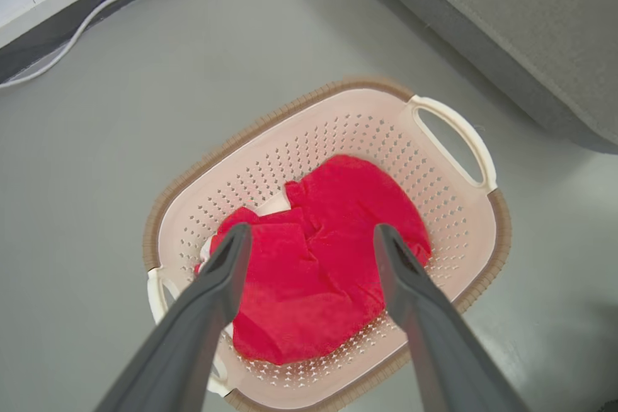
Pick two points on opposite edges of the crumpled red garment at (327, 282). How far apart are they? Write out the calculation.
Physical size ≈ 15.6 cm
Opposite edges: (288, 210), (356, 334)
Size in pixels = sqrt((356 - 288)^2 + (334 - 210)^2) = 141 px
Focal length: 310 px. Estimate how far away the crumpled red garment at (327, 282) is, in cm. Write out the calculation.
Distance = focal length * physical size / size in pixels = 310 * 15.6 / 141 = 34.3 cm
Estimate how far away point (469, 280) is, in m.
0.25
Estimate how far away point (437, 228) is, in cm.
33.2
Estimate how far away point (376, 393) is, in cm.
33.7
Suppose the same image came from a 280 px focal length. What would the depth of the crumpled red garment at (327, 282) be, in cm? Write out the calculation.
Distance = focal length * physical size / size in pixels = 280 * 15.6 / 141 = 31.0 cm
